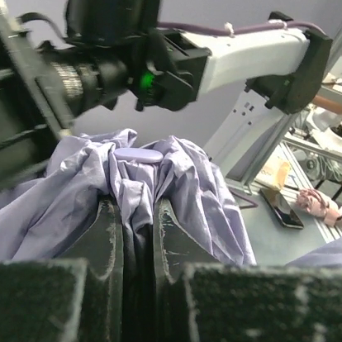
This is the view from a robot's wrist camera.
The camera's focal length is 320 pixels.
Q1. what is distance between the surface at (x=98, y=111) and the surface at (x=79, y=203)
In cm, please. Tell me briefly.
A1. The 3D distance between the surface at (x=98, y=111) and the surface at (x=79, y=203) comes to 74.6 centimetres.

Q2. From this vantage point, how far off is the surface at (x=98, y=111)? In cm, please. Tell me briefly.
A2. The surface at (x=98, y=111) has a depth from the camera of 83.1 centimetres.

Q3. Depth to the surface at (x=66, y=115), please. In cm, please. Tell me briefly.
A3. Measured from the camera, the surface at (x=66, y=115) is 21.0 centimetres away.

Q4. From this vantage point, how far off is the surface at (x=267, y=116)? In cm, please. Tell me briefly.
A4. The depth of the surface at (x=267, y=116) is 49.5 centimetres.

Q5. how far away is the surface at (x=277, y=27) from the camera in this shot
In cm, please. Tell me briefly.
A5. The camera sees the surface at (x=277, y=27) at a depth of 40.9 centimetres.

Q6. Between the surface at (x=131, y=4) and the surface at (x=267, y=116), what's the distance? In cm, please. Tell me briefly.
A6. The surface at (x=131, y=4) and the surface at (x=267, y=116) sit about 30.8 centimetres from each other.

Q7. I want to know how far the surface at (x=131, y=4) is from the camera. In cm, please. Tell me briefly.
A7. Seen from the camera, the surface at (x=131, y=4) lies at a depth of 24.6 centimetres.

